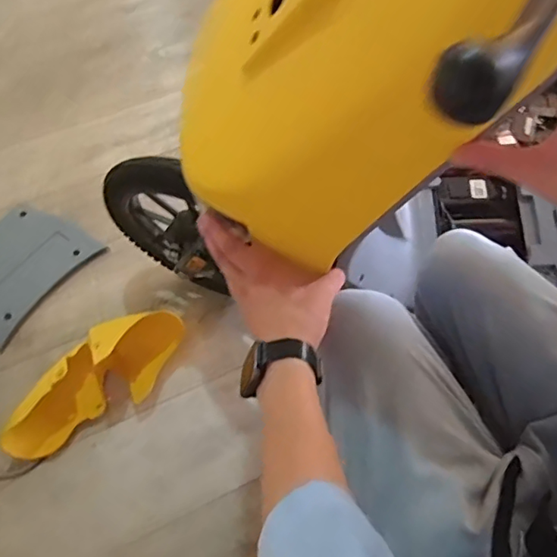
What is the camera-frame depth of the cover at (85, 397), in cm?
97.3
